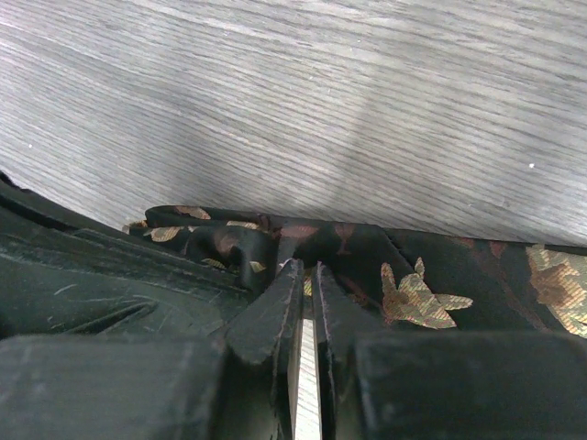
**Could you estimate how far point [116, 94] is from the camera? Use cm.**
17.4 cm

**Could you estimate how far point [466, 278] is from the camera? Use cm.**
11.8 cm

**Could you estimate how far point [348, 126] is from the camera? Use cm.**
13.4 cm

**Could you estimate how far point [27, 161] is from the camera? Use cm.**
21.0 cm

